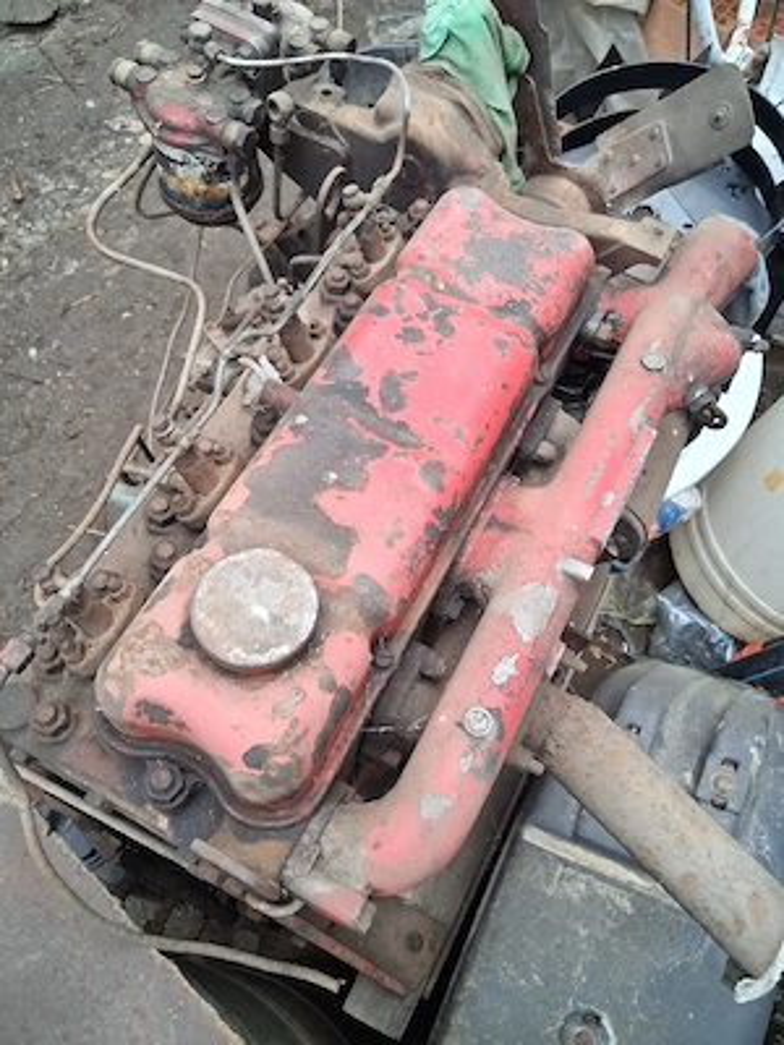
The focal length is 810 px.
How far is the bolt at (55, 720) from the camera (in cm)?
45.1
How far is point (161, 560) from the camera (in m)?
0.49
